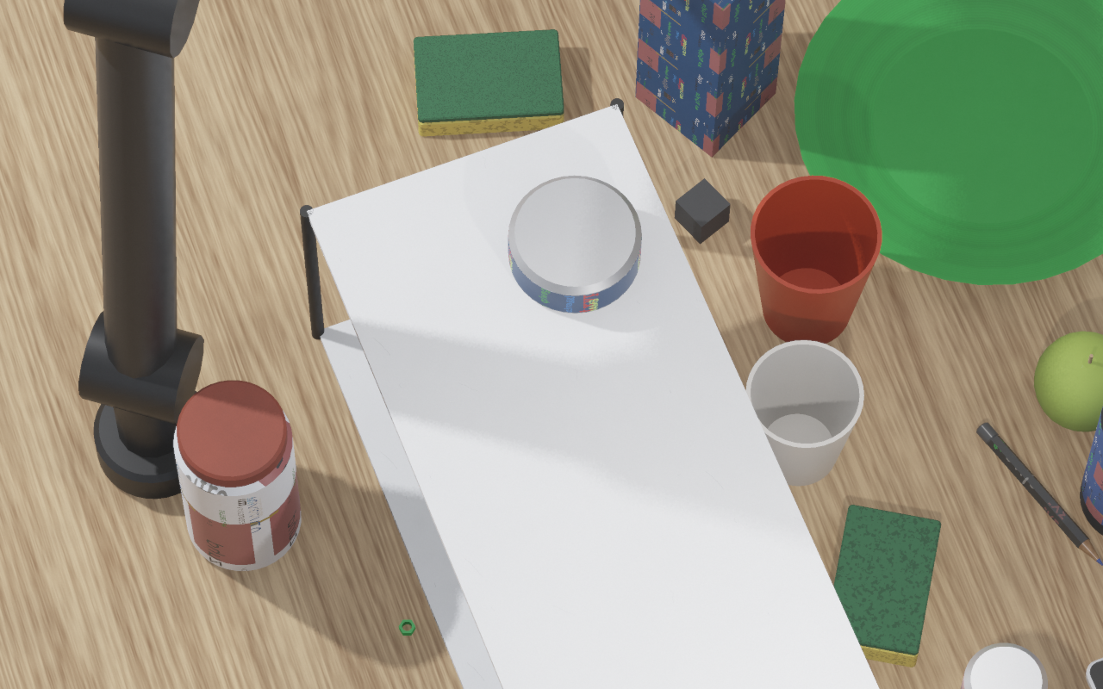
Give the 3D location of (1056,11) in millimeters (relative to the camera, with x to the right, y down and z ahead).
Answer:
(354, -234, 3254)

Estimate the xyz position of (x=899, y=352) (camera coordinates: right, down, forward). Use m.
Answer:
(0.237, 0.006, 3.155)

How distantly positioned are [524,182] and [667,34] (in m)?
0.185

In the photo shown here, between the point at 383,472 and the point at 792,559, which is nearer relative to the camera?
the point at 792,559

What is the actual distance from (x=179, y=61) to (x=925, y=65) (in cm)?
52.2

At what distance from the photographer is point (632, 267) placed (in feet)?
9.645

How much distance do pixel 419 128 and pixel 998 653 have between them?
586 millimetres

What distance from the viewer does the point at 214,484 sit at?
2.958m

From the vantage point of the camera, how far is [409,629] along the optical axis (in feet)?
10.066

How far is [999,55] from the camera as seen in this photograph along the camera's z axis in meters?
3.248

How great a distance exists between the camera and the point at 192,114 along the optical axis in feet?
10.594

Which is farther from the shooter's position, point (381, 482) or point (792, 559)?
point (381, 482)

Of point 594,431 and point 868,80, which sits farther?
point 868,80

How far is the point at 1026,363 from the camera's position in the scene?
124.11 inches

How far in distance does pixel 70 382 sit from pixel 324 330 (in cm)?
17.6

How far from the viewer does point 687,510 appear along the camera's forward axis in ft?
9.522

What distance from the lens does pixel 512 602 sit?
2875 millimetres
